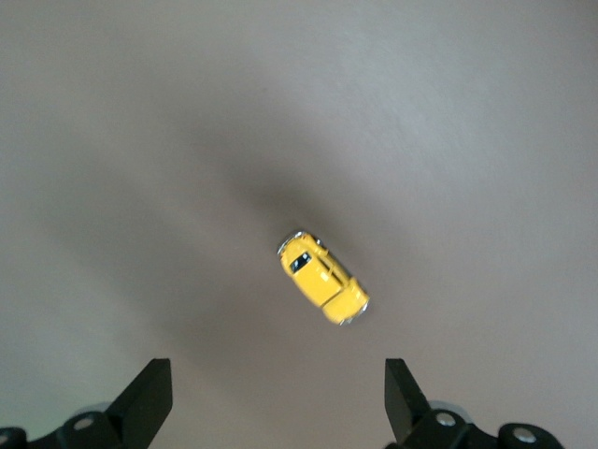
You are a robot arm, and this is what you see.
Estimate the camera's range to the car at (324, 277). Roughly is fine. 37 centimeters
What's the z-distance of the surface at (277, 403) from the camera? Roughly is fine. 45 centimeters
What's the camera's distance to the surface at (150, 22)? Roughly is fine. 35 centimeters
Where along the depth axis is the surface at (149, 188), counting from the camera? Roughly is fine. 39 centimeters
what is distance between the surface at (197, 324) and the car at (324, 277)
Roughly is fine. 18 centimeters
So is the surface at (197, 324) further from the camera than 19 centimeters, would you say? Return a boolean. True
